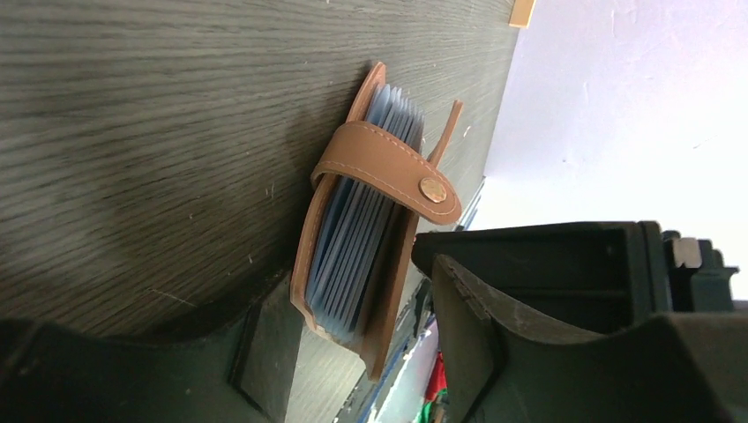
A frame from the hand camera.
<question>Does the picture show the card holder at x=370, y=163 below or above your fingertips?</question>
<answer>Above</answer>
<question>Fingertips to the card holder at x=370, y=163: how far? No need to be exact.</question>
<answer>Roughly 43 mm</answer>
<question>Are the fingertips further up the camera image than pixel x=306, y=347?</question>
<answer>Yes</answer>
